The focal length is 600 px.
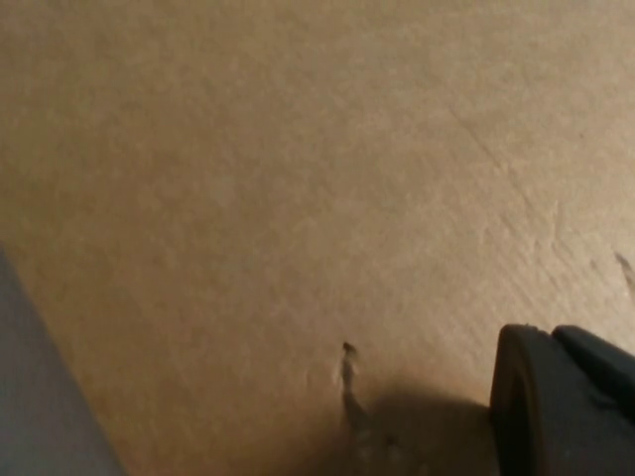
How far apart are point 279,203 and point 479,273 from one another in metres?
0.05

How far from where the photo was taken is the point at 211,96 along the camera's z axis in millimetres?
132

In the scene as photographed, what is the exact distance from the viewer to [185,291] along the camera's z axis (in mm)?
109

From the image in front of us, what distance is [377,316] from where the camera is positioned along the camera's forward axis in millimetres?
121

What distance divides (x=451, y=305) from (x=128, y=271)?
2.62 inches

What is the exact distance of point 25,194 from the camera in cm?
10.7

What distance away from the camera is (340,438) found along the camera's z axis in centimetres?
10.6

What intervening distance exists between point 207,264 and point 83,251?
0.02 meters

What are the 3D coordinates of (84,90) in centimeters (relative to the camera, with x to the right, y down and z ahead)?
(-4.7, -3.1, 12.1)

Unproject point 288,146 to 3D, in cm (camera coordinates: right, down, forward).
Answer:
(-0.7, -2.2, 13.3)

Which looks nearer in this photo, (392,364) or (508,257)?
(392,364)

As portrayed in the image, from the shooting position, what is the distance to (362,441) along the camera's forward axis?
10.8 cm

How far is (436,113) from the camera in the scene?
0.513ft

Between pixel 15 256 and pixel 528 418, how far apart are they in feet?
0.28

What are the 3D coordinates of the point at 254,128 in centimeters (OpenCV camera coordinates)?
(-1.4, -2.5, 13.2)

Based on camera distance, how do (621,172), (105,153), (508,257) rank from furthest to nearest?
(621,172) → (508,257) → (105,153)

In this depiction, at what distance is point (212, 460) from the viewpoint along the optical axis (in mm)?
97

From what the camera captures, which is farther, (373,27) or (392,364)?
(373,27)

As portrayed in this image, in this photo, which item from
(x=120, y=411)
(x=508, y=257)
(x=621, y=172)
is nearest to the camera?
(x=120, y=411)

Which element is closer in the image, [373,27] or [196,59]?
[196,59]

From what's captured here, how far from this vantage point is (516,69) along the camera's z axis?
0.18 meters

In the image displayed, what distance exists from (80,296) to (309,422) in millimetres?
45

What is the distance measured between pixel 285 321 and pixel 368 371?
0.73 inches
